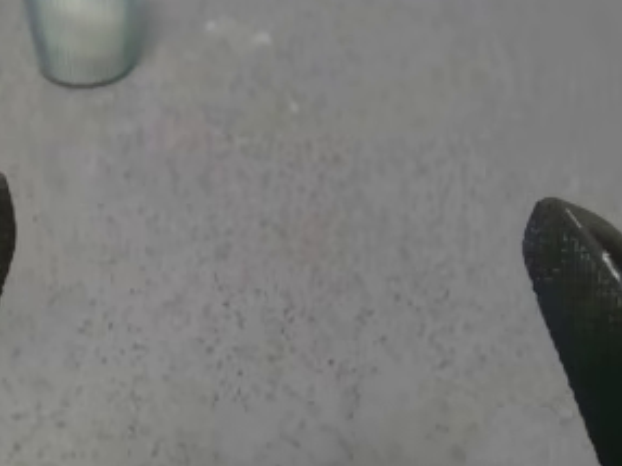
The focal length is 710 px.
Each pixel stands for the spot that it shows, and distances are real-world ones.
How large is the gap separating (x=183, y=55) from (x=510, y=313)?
30.3cm

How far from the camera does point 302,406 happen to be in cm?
32.7

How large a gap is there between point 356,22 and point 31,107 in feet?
0.914

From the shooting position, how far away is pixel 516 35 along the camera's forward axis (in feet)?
2.003

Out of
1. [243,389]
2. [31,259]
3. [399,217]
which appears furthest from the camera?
[399,217]

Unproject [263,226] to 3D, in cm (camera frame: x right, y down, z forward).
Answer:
(-2.9, -0.4, 40.8)

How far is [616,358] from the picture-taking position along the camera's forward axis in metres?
0.101

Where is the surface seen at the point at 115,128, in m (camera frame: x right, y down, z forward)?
(-0.130, -0.069, 0.456)

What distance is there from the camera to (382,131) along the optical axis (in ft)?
1.607

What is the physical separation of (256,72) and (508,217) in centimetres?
20.9

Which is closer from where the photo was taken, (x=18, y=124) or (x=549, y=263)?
(x=549, y=263)

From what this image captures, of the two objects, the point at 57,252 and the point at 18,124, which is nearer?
the point at 57,252

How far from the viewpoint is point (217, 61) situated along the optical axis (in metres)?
0.530

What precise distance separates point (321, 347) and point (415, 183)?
0.484 ft

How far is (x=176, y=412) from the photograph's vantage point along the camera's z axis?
1.032 ft

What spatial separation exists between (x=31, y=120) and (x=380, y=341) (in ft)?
0.894

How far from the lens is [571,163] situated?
490 millimetres

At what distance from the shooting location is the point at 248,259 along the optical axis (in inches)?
15.32

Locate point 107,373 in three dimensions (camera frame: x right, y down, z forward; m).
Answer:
(-0.097, 0.067, 0.323)

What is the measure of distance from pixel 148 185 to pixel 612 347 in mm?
352

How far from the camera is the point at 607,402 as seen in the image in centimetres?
10.2

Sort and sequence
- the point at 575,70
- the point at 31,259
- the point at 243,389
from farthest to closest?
the point at 575,70 → the point at 31,259 → the point at 243,389
